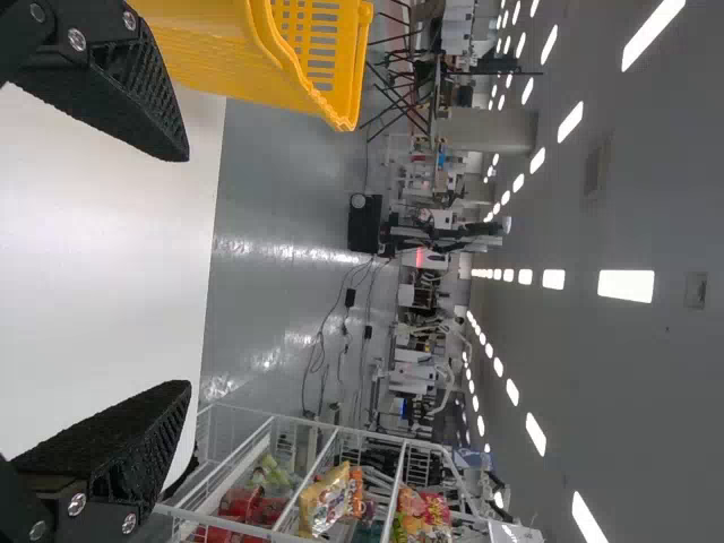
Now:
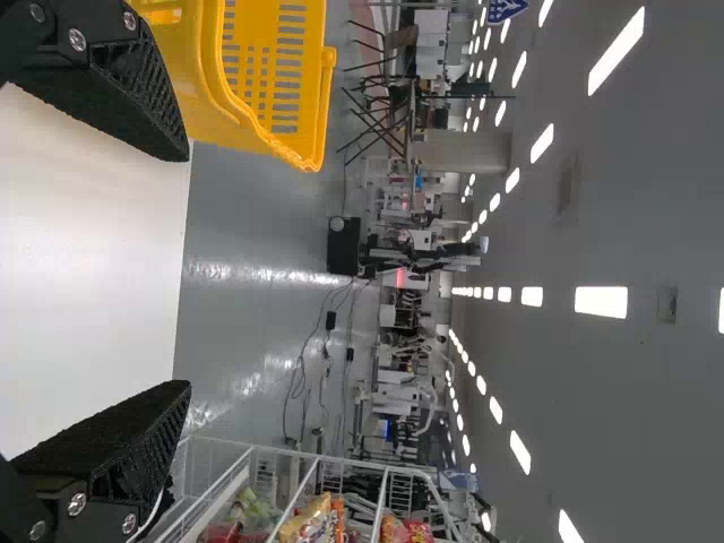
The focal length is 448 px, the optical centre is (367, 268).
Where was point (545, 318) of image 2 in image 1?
[567, 301]
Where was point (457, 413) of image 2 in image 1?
[473, 394]
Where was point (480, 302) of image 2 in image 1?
[499, 284]
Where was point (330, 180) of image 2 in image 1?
[353, 157]
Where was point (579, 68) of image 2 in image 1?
[614, 43]
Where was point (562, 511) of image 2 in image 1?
[576, 494]
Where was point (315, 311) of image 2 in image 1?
[334, 288]
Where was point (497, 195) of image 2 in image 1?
[520, 175]
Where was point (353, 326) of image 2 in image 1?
[372, 304]
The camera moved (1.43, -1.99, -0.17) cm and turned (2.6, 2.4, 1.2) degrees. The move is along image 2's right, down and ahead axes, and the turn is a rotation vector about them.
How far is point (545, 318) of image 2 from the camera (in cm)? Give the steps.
In image 1: (567, 301)
Lens distortion: small
With the camera's turn undone = (567, 301) rotated by (-2.6, -2.4, -1.2) degrees = (547, 317)
Parallax in x = 547 - 545 = 2 px, too small to triangulate
Depth by eye: about 591.7 cm
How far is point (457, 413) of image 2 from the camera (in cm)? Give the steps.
In image 1: (473, 394)
Lens distortion: small
With the camera's turn undone = (473, 394) rotated by (-2.6, -2.4, -1.2) degrees = (458, 413)
Parallax in x = 458 - 457 = 1 px, too small to triangulate
Depth by eye: about 955.2 cm
